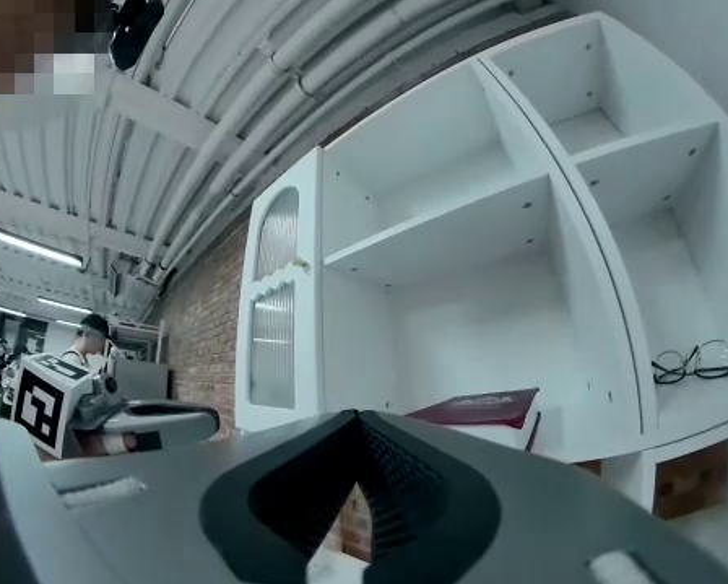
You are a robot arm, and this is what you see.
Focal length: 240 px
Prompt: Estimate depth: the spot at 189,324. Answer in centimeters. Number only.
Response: 180.0

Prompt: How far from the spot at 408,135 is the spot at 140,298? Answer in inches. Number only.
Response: 163.9

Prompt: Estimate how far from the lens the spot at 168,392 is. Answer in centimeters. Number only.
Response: 183.6

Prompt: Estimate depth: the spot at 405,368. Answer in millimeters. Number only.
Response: 552

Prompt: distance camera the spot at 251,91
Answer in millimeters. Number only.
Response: 834

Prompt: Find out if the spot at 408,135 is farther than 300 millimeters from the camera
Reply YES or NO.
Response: YES

